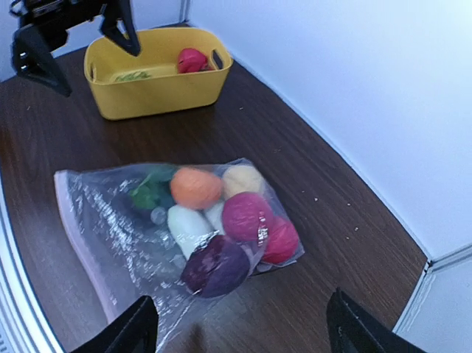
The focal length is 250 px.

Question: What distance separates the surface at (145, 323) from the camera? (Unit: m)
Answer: about 0.080 m

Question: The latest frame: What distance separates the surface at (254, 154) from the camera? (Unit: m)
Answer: about 0.527 m

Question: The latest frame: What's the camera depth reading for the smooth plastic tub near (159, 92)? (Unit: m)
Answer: about 0.456 m

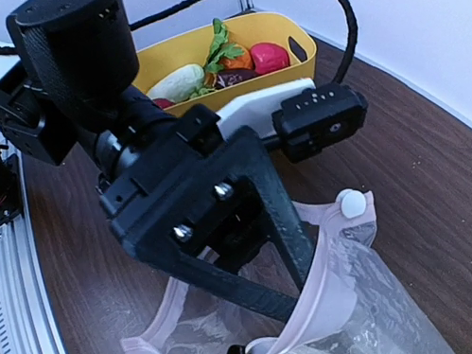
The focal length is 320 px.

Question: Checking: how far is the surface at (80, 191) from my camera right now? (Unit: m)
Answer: about 0.515 m

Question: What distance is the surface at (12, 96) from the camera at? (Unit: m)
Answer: about 0.186 m

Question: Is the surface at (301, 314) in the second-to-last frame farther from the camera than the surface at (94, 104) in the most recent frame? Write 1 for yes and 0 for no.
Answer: 1

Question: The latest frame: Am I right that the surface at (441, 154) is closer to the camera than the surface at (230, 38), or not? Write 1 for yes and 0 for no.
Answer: 1

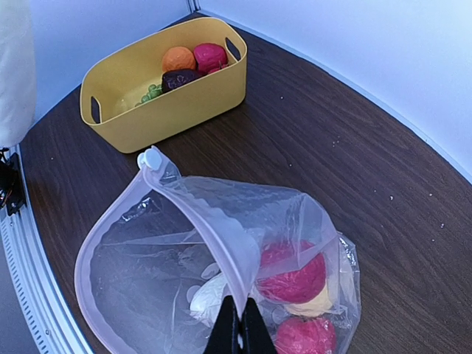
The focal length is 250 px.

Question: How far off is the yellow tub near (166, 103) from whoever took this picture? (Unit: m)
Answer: about 0.370 m

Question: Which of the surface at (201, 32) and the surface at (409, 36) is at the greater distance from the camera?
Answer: the surface at (201, 32)

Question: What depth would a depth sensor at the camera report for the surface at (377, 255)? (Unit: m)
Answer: about 0.326 m

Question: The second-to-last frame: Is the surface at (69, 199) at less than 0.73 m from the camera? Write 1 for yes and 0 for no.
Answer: 1

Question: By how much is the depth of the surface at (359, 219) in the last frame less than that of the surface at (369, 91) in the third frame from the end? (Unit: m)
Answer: 0.133 m

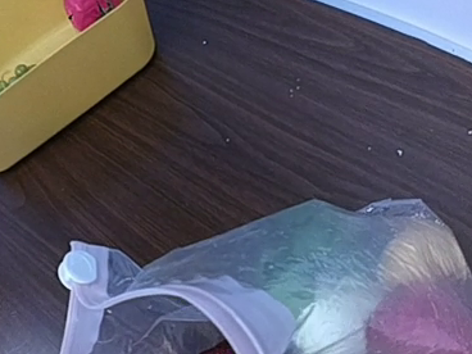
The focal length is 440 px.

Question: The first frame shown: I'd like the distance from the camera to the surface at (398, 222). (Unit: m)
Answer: about 0.526 m

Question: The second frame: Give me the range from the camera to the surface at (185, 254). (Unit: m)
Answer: about 0.113 m

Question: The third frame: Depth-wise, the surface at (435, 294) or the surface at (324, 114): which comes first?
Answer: the surface at (435, 294)

